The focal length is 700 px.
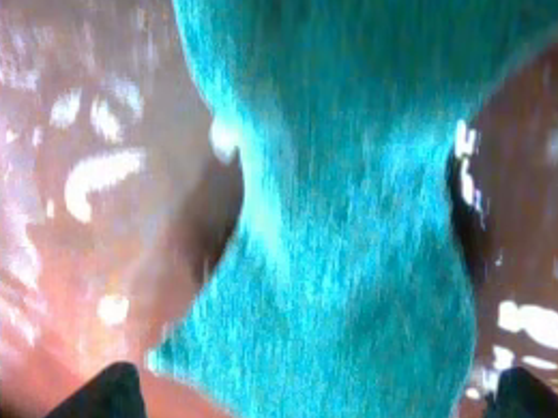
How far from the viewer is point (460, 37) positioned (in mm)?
100

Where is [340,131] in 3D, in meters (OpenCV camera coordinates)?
(0.010, -0.012, 0.110)

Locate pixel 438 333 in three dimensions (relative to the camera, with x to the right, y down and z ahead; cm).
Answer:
(3.1, 2.4, 13.4)

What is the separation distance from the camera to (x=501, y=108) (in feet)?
0.444

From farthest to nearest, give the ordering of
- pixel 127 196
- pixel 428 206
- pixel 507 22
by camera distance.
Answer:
pixel 127 196 → pixel 428 206 → pixel 507 22

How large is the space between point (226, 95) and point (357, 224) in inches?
1.23

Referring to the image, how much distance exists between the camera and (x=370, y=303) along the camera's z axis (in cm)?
12.9

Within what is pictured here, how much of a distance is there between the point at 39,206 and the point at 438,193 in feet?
0.335

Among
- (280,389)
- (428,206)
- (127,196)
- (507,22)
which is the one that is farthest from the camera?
(127,196)

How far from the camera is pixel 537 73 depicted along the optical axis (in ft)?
0.428

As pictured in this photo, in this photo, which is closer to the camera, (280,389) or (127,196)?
(280,389)

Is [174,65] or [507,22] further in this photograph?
[174,65]

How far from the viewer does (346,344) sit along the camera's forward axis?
134mm

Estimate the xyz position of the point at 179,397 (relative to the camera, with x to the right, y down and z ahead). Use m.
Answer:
(-0.027, 0.052, 0.198)

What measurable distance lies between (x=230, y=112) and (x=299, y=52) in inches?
0.68

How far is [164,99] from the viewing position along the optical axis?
0.152 m

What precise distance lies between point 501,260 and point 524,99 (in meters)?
0.038

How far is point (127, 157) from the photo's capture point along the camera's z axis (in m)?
0.162

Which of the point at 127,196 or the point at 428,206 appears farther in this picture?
the point at 127,196

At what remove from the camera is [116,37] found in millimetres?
147

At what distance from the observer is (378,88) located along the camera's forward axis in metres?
0.105

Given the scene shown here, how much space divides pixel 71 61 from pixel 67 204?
1.49 inches

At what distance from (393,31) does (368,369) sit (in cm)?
6.8
